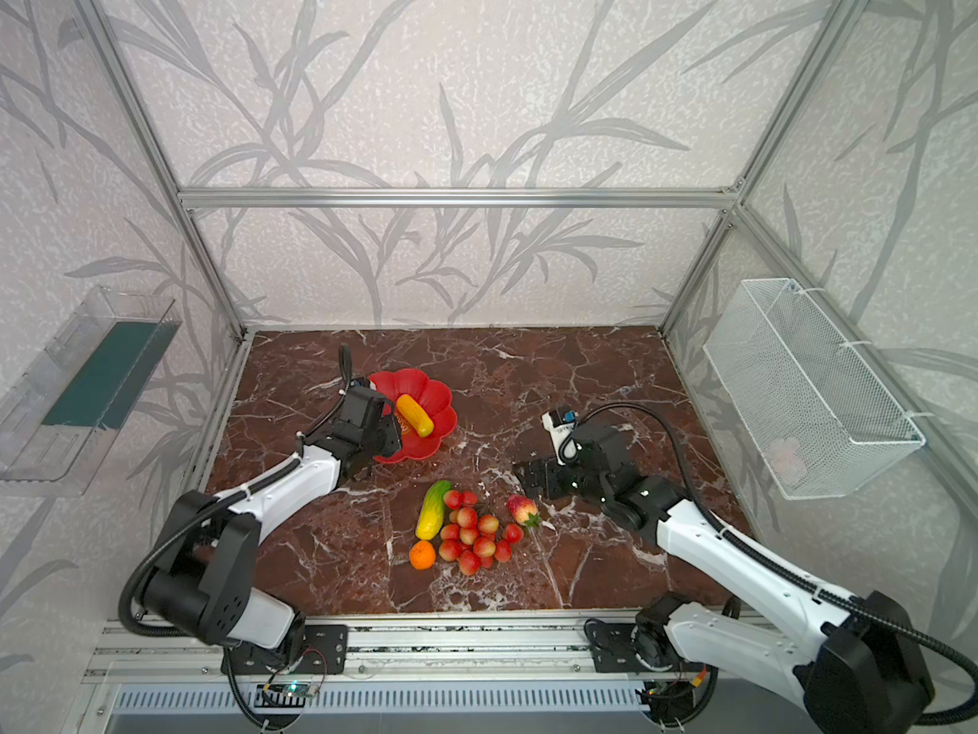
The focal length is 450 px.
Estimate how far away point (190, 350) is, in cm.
105.6
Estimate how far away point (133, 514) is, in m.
0.859
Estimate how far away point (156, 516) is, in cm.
92.2
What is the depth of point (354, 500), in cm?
92.9
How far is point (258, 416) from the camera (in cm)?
106.2
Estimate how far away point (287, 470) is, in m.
0.553
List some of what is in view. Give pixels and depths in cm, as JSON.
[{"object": "fake orange", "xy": [422, 555], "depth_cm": 81.6}, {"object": "fake strawberry with green leaf", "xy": [524, 510], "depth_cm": 86.6}]
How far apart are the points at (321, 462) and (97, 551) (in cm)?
48.9
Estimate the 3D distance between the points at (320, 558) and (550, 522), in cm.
45.4
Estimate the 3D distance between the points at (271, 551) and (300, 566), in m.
0.067
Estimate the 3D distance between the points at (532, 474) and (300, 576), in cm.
46.9
